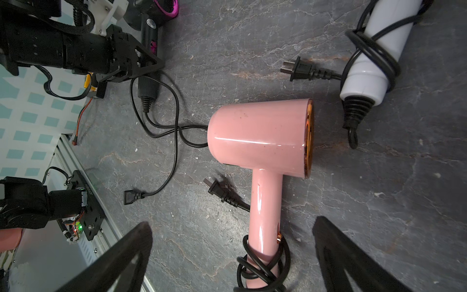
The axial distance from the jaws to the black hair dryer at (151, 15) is 352 mm.
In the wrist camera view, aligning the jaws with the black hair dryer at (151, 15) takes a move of 167 mm to the left and 155 mm up.
